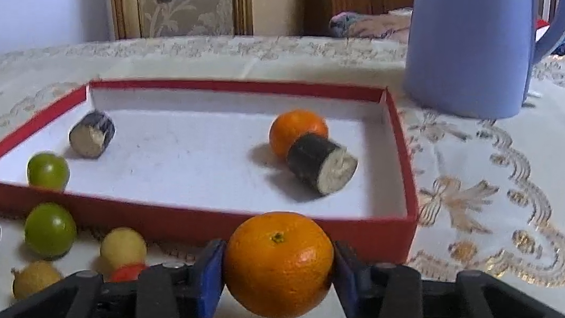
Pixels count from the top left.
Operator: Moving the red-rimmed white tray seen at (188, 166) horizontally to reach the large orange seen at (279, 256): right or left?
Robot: Right
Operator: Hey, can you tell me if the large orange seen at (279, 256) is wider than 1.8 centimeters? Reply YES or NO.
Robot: YES
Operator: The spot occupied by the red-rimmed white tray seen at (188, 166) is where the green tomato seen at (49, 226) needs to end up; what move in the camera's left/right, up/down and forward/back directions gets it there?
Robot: Right: 6.4 centimeters; up: 3.2 centimeters; forward: 9.9 centimeters
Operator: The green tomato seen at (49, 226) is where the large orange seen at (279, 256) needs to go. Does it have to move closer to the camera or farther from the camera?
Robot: Farther
